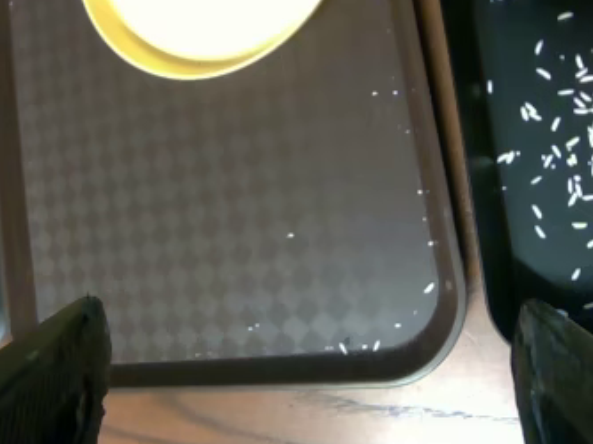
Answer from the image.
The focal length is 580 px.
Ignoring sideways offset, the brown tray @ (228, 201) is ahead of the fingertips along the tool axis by 213 mm.
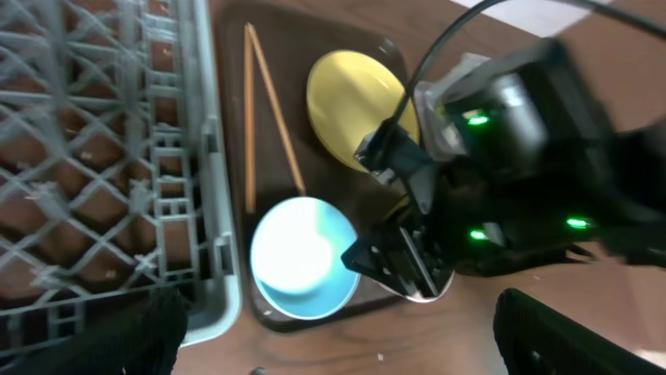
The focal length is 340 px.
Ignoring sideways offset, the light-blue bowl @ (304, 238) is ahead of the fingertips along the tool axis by 245 mm.
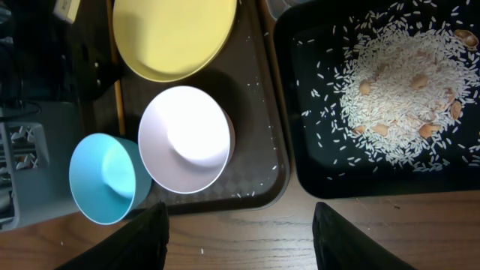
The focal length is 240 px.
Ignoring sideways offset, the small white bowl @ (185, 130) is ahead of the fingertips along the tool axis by 215 mm.
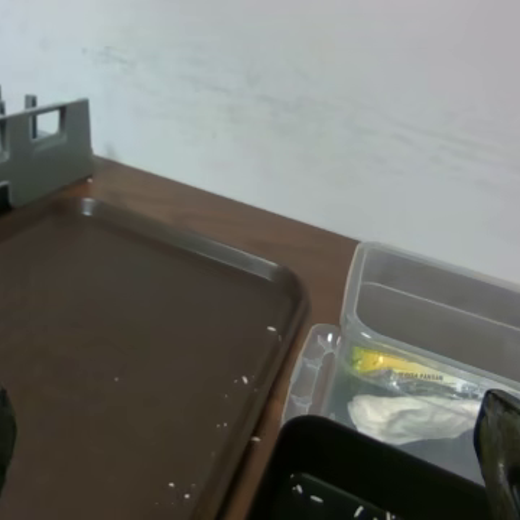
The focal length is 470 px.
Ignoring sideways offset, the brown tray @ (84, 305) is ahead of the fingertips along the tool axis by 259 mm.
